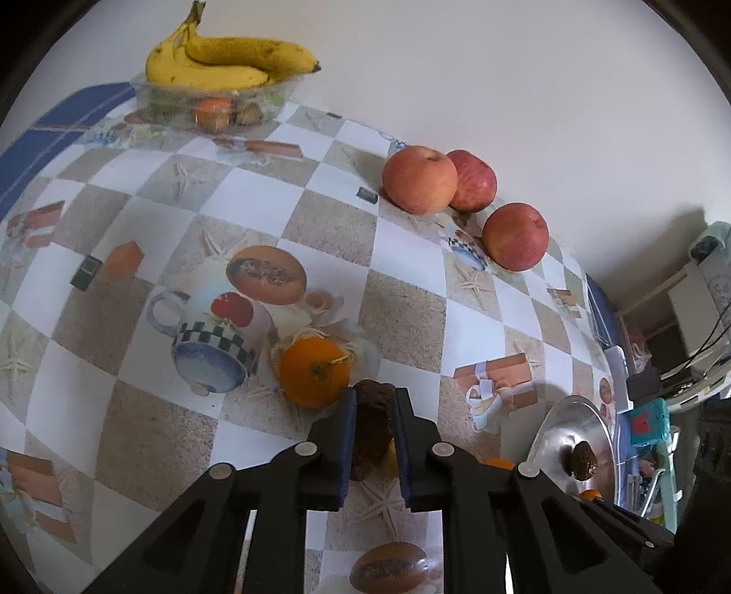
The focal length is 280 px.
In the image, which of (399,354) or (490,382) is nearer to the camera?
(399,354)

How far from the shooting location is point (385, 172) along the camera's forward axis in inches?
9.20

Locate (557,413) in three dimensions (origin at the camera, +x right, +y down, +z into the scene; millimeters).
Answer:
(160, 79, 192)

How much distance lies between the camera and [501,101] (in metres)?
0.251

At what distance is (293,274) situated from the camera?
0.572ft

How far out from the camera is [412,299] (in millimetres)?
203

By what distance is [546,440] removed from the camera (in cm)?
20.9

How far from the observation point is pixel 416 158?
8.52 inches

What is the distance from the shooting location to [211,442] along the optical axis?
4.59 inches

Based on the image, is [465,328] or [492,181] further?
[492,181]

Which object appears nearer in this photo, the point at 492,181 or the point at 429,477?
the point at 429,477

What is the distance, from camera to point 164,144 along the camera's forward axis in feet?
0.563

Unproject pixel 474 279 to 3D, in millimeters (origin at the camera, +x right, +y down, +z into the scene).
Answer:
(97, -38, 248)

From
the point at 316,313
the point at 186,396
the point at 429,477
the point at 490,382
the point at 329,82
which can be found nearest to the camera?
the point at 429,477

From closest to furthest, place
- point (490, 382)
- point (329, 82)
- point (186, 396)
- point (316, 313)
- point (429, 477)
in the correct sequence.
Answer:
1. point (429, 477)
2. point (186, 396)
3. point (316, 313)
4. point (490, 382)
5. point (329, 82)

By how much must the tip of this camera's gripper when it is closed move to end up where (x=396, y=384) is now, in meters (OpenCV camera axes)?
(0.017, 0.006, 0.044)

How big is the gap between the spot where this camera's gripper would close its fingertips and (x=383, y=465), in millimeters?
48

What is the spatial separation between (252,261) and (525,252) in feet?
0.843

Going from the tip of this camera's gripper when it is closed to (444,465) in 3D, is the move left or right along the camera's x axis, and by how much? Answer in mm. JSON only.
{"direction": "right", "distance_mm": 21}

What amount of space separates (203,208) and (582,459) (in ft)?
1.327

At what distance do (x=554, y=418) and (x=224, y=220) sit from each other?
0.304 meters

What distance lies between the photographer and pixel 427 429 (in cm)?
9.1

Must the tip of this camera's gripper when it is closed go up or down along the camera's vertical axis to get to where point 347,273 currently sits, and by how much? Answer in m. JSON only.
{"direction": "up", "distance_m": 0.067}

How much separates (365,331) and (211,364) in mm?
97

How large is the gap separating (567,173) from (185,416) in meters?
0.524

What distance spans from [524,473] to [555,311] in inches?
12.40

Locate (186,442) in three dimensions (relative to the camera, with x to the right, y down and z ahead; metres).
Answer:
(-0.093, 0.062, 0.110)
